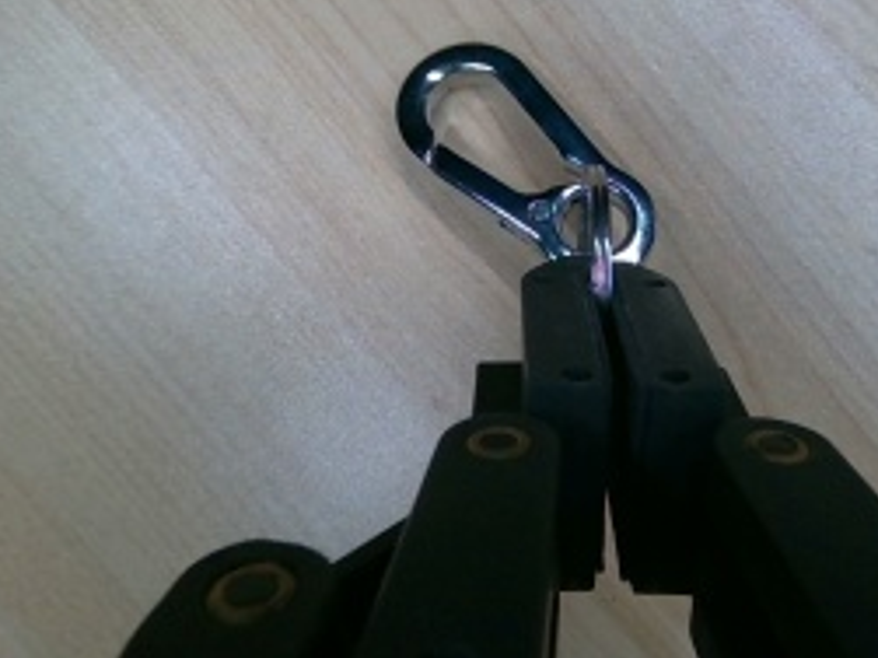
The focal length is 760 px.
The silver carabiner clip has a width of 1.9 cm.
